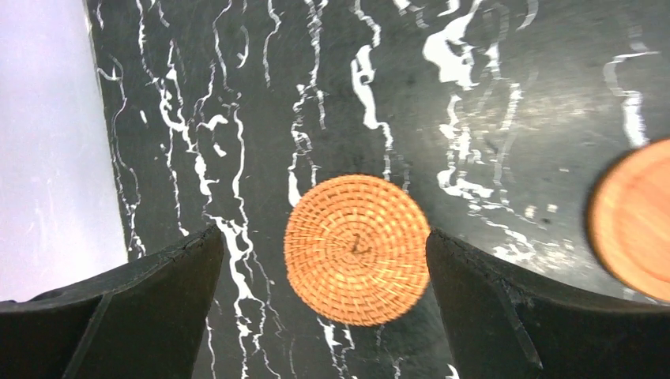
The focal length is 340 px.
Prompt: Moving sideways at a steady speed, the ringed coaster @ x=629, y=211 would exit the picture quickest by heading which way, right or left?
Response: Right

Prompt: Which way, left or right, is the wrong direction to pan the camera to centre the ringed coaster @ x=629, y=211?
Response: Left

